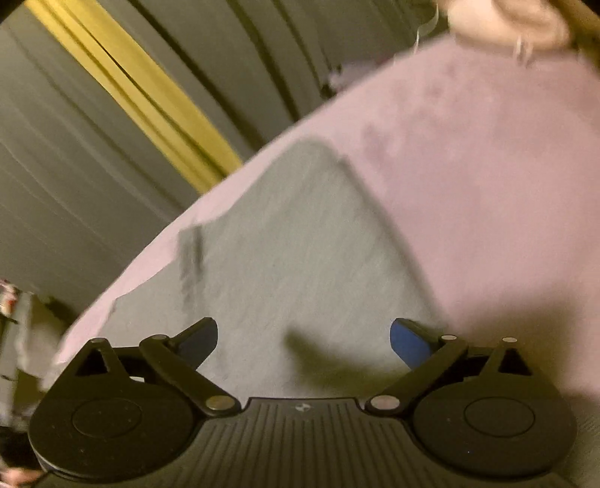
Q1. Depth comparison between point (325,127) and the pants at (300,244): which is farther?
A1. Point (325,127)

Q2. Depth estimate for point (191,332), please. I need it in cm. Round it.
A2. About 10 cm

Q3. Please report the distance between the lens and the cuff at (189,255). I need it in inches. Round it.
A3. About 13 in

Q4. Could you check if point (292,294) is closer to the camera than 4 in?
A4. No

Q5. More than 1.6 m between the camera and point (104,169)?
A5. No

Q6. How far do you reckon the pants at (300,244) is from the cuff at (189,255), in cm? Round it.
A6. About 16 cm

